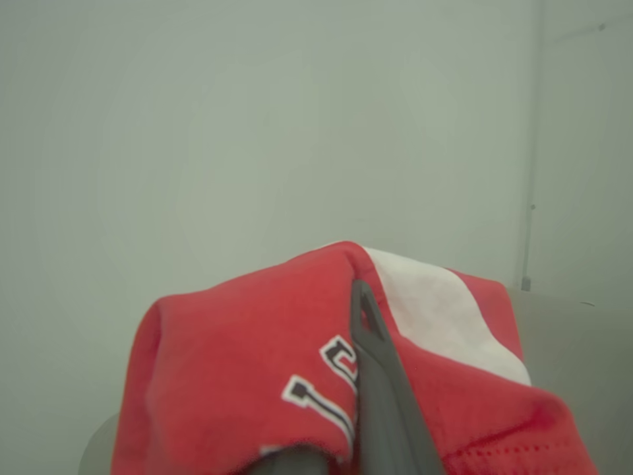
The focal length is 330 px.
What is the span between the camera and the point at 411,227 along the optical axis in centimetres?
103.6

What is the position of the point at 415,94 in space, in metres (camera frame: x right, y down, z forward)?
(0.275, -0.397, 0.914)

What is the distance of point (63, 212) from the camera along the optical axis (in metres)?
0.596

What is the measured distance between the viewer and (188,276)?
2.345ft

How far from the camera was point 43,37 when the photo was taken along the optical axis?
554mm

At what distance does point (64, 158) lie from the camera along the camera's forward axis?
1.925 ft

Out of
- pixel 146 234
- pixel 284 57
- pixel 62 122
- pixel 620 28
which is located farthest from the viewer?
pixel 620 28

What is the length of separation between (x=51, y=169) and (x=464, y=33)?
3.559 ft

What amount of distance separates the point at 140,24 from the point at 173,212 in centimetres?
33.4

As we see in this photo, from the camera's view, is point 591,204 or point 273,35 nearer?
point 273,35

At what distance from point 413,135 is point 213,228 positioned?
0.614m

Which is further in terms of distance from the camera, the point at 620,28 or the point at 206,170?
the point at 620,28

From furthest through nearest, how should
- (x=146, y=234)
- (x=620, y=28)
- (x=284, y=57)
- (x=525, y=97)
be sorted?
(x=525, y=97)
(x=620, y=28)
(x=284, y=57)
(x=146, y=234)

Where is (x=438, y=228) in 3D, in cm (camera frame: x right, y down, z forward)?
(42.1, -3.2, 110.8)

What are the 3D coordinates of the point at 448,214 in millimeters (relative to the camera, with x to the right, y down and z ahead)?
(461, -81, 1123)

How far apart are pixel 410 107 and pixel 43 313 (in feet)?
3.130

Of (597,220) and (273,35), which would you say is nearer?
(273,35)

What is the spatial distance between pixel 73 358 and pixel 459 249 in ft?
3.799

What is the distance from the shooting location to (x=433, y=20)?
91.1 centimetres

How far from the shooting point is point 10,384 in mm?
577

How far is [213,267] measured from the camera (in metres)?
0.738

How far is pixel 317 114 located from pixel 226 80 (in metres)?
0.217

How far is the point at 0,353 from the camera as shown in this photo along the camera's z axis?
0.567 meters
